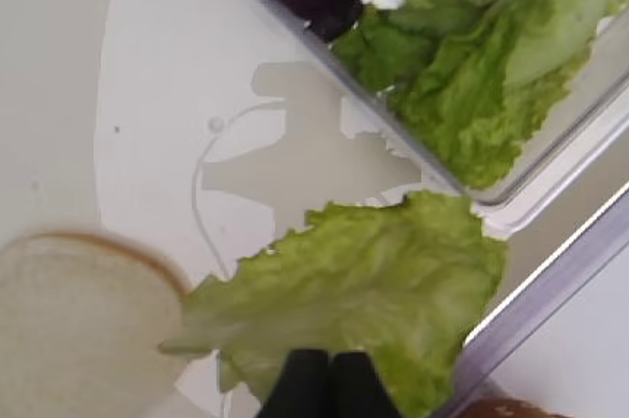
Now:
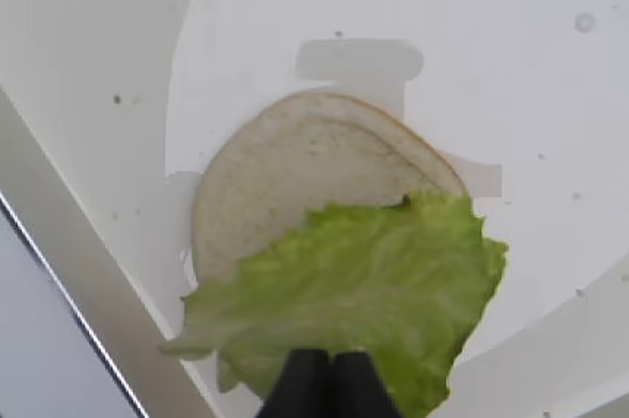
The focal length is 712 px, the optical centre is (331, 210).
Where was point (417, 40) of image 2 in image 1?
[95, 172]
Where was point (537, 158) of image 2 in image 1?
[219, 232]
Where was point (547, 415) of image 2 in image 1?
out of view
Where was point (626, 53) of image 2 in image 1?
[254, 137]
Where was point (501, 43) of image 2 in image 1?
[159, 156]
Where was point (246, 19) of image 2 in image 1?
out of view
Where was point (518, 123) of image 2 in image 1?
[195, 211]
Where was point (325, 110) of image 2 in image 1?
[33, 250]
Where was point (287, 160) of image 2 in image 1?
[17, 296]
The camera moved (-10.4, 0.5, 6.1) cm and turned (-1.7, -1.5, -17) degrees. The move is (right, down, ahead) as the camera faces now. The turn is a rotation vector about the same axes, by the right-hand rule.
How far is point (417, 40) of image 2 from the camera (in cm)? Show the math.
Match in image 1: (95, 172)
Lens distortion: small
Corrected for the turn = (95, 172) rotated by (1.7, 1.5, 17) degrees = (139, 87)
Parallax in x = 139 - 417 = -278 px
Pixels from centre = 139 - 331 = -192 px
Depth = (focal length * move right - pixels from centre * move ahead) / parallax = (712 * (-10.4) - (-192) * 6.1) / (-278) = (-7404.8 - (-1171.2)) / (-278) = -6233.6 / (-278) = 22.4 cm
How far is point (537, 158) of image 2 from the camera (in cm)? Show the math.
Match in image 1: (219, 232)
Lens distortion: small
Corrected for the turn = (219, 232) rotated by (1.7, 1.5, 17) degrees = (239, 180)
Parallax in x = 239 - 537 = -298 px
Pixels from centre = 239 - 331 = -92 px
Depth = (focal length * move right - pixels from centre * move ahead) / parallax = (712 * (-10.4) - (-92) * 6.1) / (-298) = (-7404.8 - (-561.2)) / (-298) = -6843.6 / (-298) = 23.0 cm
